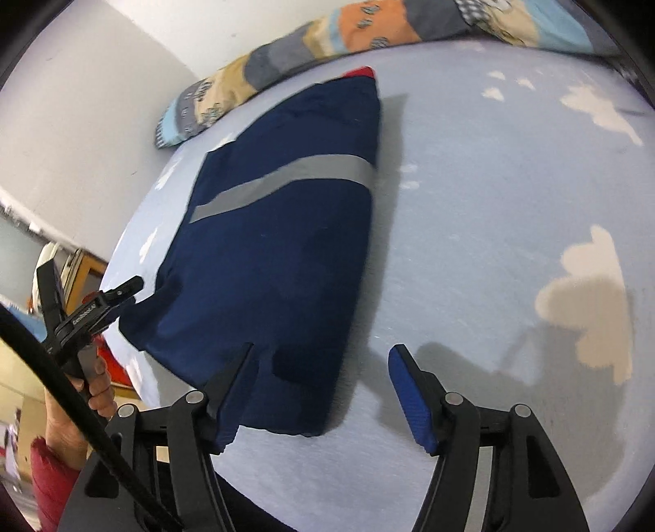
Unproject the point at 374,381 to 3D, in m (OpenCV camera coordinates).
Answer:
(0.030, 0.059, 0.140)

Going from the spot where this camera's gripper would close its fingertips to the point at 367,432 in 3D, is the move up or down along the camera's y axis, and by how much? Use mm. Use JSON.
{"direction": "down", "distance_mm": 52}

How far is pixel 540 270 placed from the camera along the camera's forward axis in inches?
4.36

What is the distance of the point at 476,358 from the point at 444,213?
10.0 centimetres

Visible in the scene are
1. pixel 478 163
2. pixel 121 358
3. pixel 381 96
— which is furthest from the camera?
pixel 121 358

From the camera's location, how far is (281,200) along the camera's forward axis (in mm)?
179

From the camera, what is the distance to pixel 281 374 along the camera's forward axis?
0.457ft

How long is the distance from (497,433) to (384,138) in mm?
258

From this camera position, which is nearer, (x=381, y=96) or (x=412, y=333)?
(x=412, y=333)

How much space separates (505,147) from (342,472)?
0.895 feet

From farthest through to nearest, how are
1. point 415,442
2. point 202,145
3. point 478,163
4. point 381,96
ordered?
point 202,145
point 381,96
point 478,163
point 415,442

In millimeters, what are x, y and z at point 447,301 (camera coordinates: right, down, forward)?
(73, 12, 137)

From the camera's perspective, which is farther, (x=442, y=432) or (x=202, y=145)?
(x=202, y=145)

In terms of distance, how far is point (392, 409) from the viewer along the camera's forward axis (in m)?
0.127

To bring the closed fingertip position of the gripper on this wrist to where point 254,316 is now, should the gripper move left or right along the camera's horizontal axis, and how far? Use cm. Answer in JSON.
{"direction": "left", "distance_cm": 4.6}

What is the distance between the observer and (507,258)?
0.126 m

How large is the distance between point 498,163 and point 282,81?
648mm

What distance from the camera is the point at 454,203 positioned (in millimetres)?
158

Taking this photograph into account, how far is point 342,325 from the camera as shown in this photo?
5.77 inches

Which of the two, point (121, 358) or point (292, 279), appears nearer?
point (292, 279)

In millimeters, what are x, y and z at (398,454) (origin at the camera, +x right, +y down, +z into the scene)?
(42, 97, 113)

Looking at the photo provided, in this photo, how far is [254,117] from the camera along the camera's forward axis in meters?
0.476

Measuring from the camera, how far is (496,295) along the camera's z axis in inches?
4.81

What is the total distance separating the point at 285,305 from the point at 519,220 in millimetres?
165

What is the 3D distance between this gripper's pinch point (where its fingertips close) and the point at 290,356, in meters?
0.024

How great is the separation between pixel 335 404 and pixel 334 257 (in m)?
0.091

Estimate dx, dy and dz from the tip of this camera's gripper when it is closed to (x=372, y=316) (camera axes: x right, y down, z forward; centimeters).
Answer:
(2.9, -1.4, 2.9)
